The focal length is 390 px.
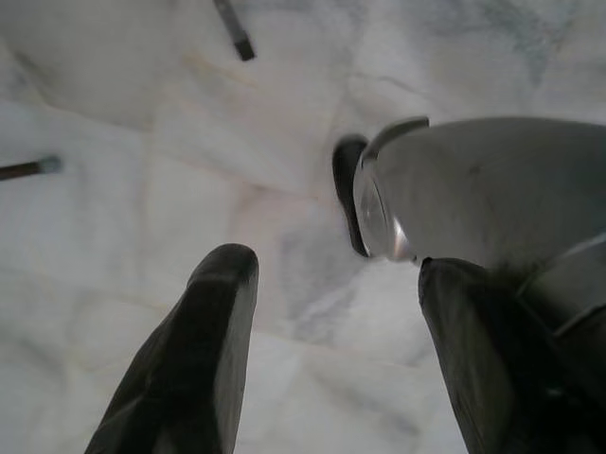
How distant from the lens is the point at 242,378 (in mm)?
83

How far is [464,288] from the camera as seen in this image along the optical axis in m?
0.08

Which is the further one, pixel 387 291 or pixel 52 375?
pixel 52 375

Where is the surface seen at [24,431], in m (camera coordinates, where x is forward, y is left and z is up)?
(0.838, 0.613, -0.442)

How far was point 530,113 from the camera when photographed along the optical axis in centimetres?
59.3

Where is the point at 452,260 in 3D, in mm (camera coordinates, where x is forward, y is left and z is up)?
(97, -36, -8)

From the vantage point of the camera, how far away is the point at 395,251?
0.28 metres

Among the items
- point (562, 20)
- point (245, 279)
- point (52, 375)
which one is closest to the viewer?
point (245, 279)

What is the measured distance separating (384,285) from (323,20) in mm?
425

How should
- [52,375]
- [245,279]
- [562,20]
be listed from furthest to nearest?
1. [52,375]
2. [562,20]
3. [245,279]

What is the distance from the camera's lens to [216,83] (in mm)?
591

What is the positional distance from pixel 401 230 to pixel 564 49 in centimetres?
54.2

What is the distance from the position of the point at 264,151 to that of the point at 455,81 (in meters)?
0.31

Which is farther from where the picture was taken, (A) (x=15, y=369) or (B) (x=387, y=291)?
(A) (x=15, y=369)

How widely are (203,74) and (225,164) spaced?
14.0cm

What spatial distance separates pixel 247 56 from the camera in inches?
22.64

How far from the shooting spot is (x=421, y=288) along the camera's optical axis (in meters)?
0.11

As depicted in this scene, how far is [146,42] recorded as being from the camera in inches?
22.93

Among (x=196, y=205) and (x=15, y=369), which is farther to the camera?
(x=15, y=369)

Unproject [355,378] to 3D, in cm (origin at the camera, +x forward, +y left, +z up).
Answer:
(68.9, -8.7, -26.9)

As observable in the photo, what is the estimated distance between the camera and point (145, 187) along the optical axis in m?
0.64

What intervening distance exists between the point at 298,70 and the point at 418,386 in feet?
1.88

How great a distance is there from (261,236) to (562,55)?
53.7cm
